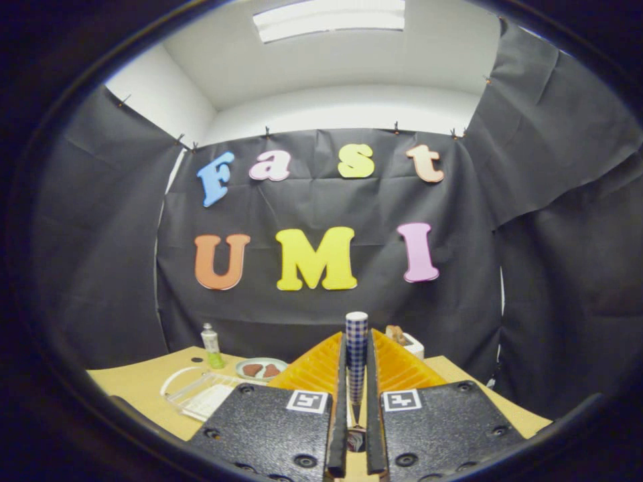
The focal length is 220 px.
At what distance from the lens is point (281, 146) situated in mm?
1120

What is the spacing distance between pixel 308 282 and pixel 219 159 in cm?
98.9

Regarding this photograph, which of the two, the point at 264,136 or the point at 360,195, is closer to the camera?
the point at 360,195

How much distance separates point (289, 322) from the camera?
0.852m

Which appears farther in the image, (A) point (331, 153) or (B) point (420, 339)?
(A) point (331, 153)

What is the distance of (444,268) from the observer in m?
0.842

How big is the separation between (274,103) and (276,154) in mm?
941

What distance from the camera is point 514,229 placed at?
64.3 cm

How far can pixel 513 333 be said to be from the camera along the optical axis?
22.56 inches

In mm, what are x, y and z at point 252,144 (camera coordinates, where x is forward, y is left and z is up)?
(1142, 447, 668)

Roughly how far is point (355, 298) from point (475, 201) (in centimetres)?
81.4

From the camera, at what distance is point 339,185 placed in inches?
40.24

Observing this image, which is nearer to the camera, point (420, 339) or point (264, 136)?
point (420, 339)

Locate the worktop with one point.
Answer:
(137, 381)

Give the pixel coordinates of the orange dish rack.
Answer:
(394,368)

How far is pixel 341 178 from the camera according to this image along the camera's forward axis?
103.4 centimetres

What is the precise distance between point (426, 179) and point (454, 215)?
255mm

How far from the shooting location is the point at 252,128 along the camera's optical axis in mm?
1409

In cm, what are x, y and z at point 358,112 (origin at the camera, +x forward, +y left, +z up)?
(124.8, -20.9, 105.0)
